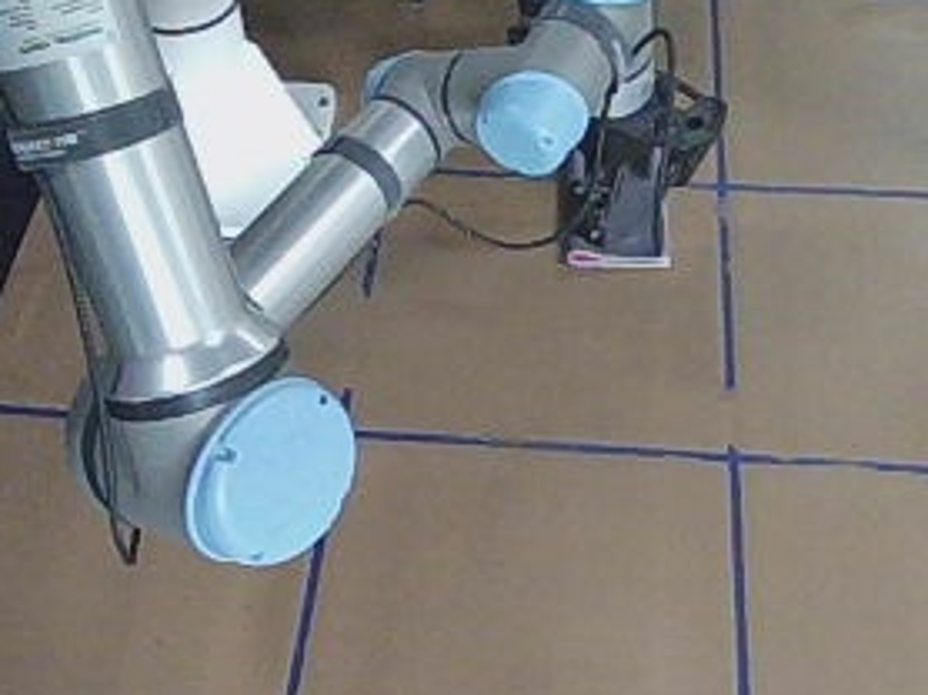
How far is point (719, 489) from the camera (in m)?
1.216
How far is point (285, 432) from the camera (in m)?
0.726
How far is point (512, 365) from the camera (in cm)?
130.4
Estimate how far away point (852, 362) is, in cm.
130.7
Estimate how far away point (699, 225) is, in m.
1.428
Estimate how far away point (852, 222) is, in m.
1.424
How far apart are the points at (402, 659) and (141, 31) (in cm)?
61.6
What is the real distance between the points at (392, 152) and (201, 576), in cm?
44.1
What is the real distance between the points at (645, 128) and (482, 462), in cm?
35.9
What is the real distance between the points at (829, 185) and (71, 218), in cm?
102.6
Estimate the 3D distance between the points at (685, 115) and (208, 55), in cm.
54.8
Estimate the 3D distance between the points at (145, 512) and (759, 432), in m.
0.685
